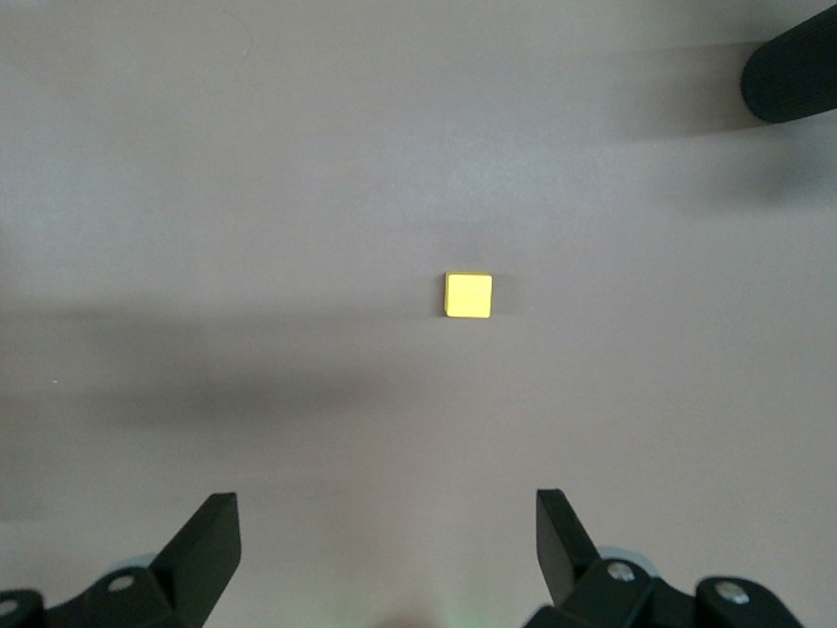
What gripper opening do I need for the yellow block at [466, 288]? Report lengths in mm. 53mm.
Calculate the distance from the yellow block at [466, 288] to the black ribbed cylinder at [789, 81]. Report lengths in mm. 404mm.
